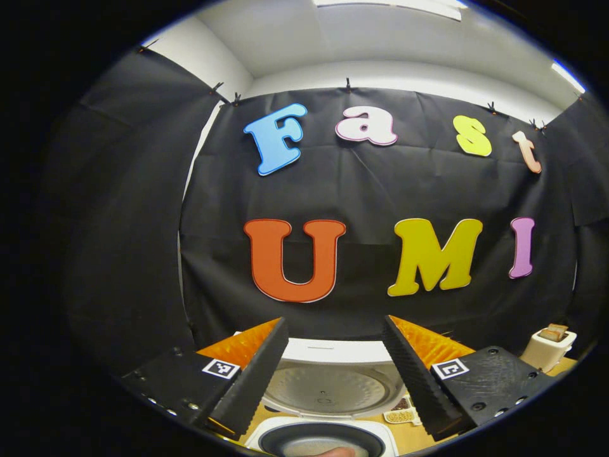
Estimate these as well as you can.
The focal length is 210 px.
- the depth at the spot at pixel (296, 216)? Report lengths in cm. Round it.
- 60 cm
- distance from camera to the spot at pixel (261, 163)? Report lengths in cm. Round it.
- 65 cm
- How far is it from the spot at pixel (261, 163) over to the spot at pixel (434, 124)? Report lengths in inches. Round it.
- 25 in
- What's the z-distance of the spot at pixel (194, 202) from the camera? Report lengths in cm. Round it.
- 64 cm
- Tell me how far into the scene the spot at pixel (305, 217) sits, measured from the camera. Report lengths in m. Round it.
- 0.59 m
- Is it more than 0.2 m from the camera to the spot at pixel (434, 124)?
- Yes
